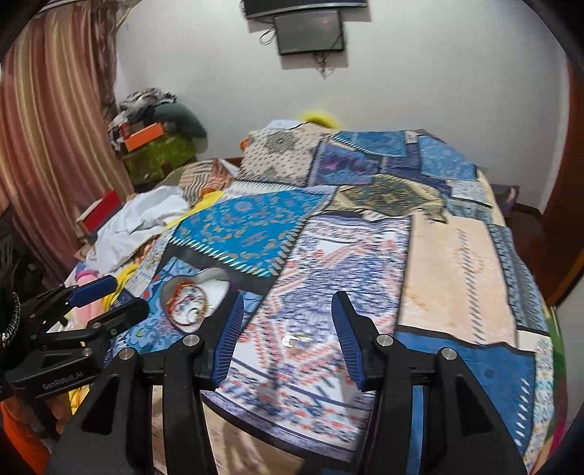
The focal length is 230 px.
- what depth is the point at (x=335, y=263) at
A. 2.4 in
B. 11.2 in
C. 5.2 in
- B
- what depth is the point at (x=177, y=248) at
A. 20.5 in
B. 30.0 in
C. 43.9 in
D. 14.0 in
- D
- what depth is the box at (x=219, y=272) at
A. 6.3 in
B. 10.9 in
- B
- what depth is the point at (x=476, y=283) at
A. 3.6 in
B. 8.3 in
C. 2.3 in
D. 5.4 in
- B
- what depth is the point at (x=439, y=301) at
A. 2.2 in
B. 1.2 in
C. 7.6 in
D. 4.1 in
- C
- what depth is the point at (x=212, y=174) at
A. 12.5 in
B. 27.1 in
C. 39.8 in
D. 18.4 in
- C
